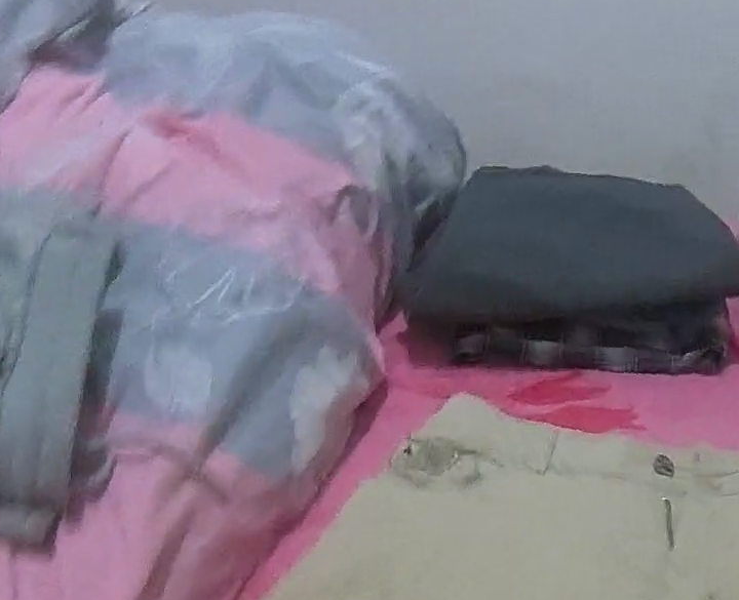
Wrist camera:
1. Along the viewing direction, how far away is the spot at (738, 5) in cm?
128.4 cm
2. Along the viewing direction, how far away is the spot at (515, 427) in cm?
53.0 cm
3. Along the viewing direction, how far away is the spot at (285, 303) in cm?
51.7 cm
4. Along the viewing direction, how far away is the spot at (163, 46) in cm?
71.8 cm
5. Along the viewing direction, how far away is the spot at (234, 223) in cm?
54.1 cm
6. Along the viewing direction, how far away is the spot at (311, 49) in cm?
71.6 cm
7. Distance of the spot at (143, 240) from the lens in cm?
52.0 cm
